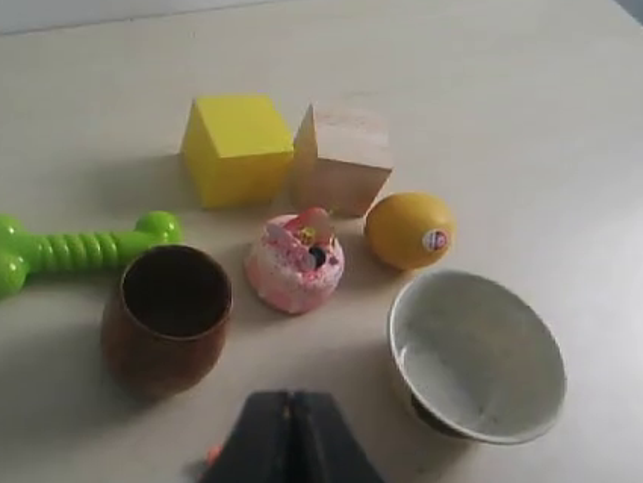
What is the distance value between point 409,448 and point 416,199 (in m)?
0.18

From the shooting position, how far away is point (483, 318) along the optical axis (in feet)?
1.75

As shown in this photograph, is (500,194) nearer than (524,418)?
No

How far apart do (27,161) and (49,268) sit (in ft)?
0.34

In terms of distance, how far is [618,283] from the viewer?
25.04 inches

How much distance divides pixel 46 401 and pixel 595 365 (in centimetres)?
39.4

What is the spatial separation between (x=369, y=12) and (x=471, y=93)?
0.14 m

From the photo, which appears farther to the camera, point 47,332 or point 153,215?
point 153,215

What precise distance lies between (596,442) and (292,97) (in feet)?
1.20

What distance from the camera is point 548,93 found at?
0.78 meters

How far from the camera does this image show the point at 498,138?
2.316 ft

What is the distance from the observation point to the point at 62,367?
440 millimetres

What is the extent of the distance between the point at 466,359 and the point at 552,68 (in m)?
0.41

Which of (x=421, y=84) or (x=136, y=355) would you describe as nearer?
(x=136, y=355)

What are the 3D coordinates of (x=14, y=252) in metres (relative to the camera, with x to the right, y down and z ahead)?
(-0.187, 0.006, 0.447)

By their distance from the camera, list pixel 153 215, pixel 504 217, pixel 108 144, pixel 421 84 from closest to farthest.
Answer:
pixel 153 215
pixel 108 144
pixel 504 217
pixel 421 84

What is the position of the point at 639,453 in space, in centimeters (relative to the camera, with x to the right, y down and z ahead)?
(22.3, 14.9, 53.7)

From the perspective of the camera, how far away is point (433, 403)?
501 millimetres

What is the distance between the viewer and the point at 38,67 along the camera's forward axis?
1.903 feet

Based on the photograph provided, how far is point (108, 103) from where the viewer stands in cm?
58.0

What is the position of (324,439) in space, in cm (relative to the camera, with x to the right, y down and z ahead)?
(0.0, 2.6, 9.8)

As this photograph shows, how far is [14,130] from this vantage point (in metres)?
0.54

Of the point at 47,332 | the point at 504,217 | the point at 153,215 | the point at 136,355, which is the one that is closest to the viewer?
the point at 136,355
